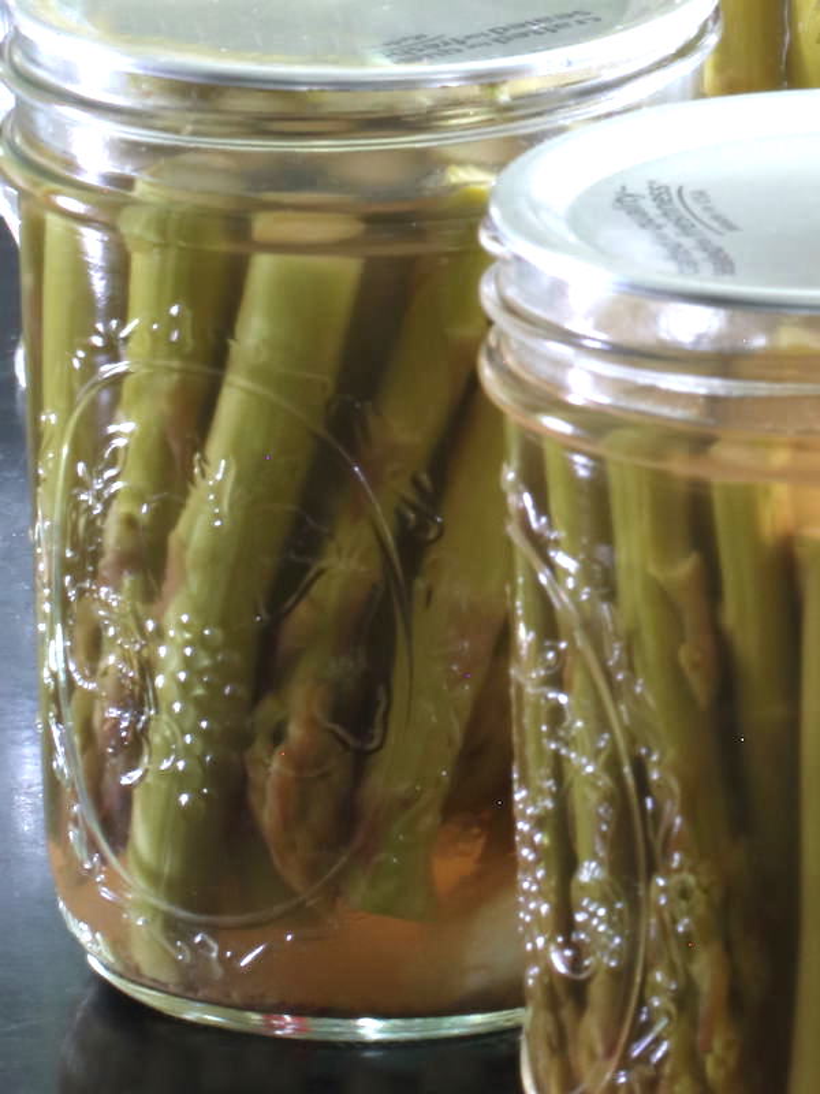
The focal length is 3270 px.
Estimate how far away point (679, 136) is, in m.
0.357
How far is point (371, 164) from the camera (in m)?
0.368
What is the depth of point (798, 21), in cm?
41.1
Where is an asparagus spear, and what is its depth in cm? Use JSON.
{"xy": [233, 576], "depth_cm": 39.1}
